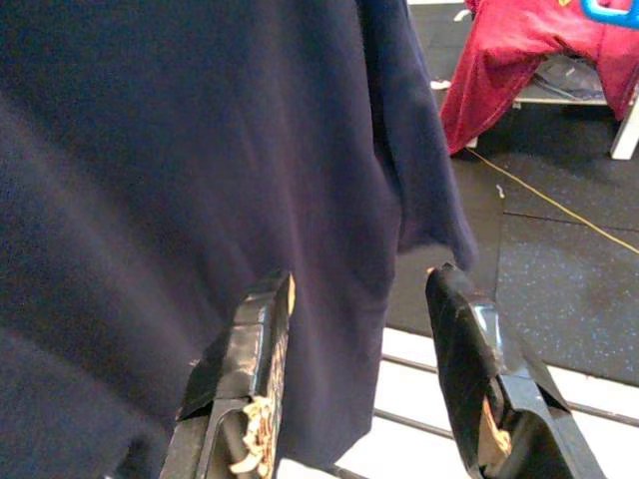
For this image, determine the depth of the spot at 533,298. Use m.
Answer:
~0.866 m
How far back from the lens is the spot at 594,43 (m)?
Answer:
~0.907 m
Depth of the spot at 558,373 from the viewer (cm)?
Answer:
~76.2 cm
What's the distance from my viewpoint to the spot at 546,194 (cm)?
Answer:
~107.3 cm
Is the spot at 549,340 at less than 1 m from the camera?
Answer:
yes
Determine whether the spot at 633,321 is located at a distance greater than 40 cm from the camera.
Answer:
yes
